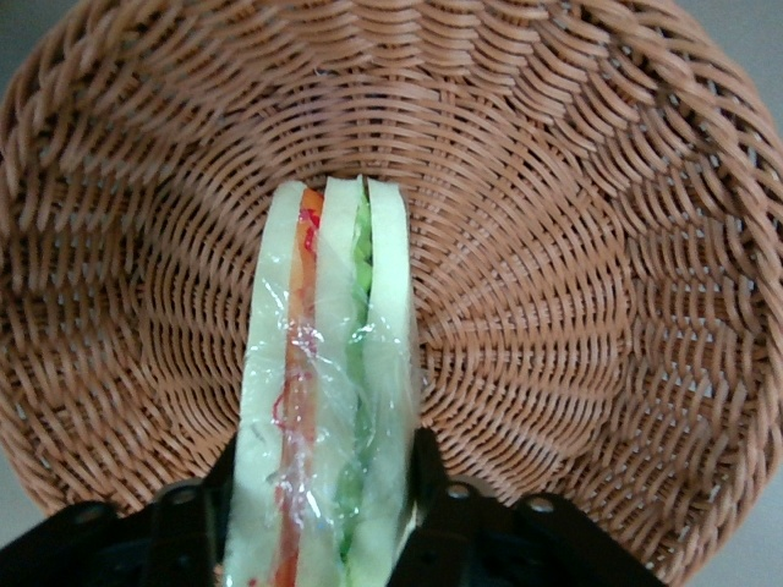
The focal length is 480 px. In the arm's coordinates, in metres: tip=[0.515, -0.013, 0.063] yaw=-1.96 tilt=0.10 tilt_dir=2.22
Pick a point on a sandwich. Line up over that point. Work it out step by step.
Sandwich: pixel (324, 417)
Going straight down, the gripper lands at: (359, 451)
Error right in the picture ~ -0.006 m
Error up in the picture ~ 0.026 m
Picture right, in the arm's axes = (cos(yaw), sin(yaw)) = (cos(-1.96), sin(-1.96)) = (-0.379, -0.925)
Picture up, in the arm's axes = (-sin(yaw), cos(yaw)) = (0.925, -0.379)
Move = error right * picture right + error up * picture up = -0.006 * (-0.379, -0.925) + 0.026 * (0.925, -0.379) = (0.026, -0.004) m
Target = tip + move = (0.515, -0.013) + (0.026, -0.004) = (0.541, -0.017) m
Length of the move = sqrt(0.026**2 + (-0.004)**2) = 0.026 m
Already lined up (within 0.02 m)? 0.026 >= 0.02, so no
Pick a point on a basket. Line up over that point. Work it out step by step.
Basket: pixel (587, 243)
Going straight down, the gripper lands at: (359, 451)
Error right in the picture ~ 0.087 m
Error up in the picture ~ 0.065 m
Picture right, in the arm's axes = (cos(yaw), sin(yaw)) = (cos(-1.96), sin(-1.96)) = (-0.379, -0.925)
Picture up, in the arm's axes = (-sin(yaw), cos(yaw)) = (0.925, -0.379)
Move = error right * picture right + error up * picture up = 0.087 * (-0.379, -0.925) + 0.065 * (0.925, -0.379) = (0.027, -0.105) m
Target = tip + move = (0.515, -0.013) + (0.027, -0.105) = (0.542, -0.118) m
Length of the move = sqrt(0.027**2 + (-0.105)**2) = 0.108 m
Already lined up (within 0.02 m)? 0.108 >= 0.02, so no
